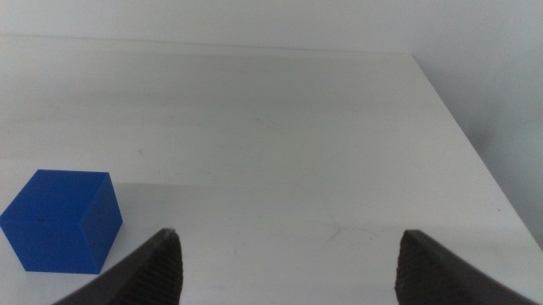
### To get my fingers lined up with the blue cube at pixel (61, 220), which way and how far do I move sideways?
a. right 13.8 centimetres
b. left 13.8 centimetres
b.

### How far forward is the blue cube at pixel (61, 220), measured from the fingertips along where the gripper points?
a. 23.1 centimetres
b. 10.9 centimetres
b.

